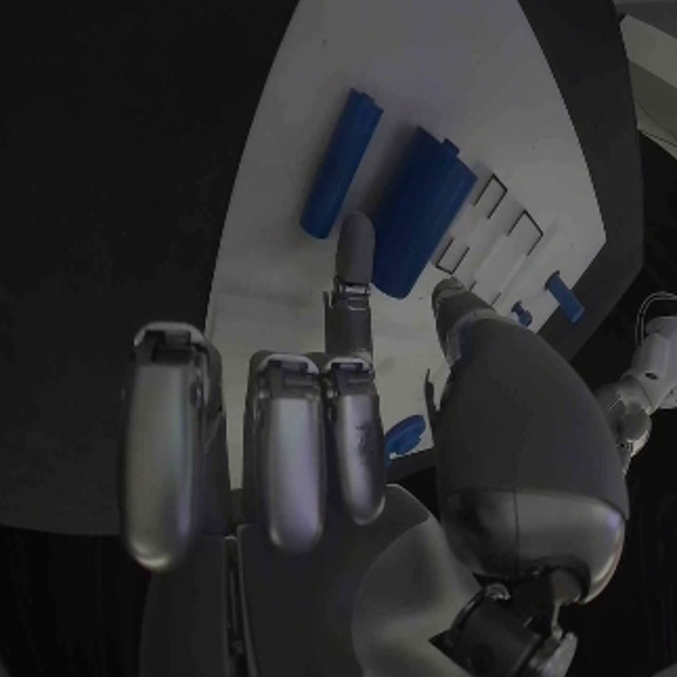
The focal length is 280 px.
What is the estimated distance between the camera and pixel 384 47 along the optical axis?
0.087 metres

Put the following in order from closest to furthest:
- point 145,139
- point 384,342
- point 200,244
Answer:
point 145,139 < point 200,244 < point 384,342

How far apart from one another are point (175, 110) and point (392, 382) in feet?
0.722

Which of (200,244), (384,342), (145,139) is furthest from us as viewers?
(384,342)

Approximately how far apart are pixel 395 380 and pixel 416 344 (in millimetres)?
36

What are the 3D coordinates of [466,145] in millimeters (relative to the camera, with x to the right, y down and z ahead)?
(66, -83, 126)

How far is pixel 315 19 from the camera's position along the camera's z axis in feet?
0.249

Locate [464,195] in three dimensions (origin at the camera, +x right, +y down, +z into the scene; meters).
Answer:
(0.055, -0.051, 0.110)

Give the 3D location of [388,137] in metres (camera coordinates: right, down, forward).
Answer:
(0.021, -0.074, 0.114)

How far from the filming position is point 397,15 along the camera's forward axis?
8.0 centimetres

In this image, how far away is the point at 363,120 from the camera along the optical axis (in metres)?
0.096

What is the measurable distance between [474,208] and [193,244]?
0.150m

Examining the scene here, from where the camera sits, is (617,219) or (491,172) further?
(617,219)

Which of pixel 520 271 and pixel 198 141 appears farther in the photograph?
pixel 520 271

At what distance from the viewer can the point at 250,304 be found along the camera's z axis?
0.499 feet

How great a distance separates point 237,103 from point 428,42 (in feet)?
0.265

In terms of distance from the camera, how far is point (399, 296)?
0.135 meters

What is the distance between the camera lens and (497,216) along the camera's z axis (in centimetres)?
14.8

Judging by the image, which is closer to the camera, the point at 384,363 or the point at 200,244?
the point at 200,244

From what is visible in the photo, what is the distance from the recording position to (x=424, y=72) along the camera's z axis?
0.320 ft

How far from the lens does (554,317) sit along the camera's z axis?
0.319 metres

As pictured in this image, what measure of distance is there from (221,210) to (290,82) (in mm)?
53
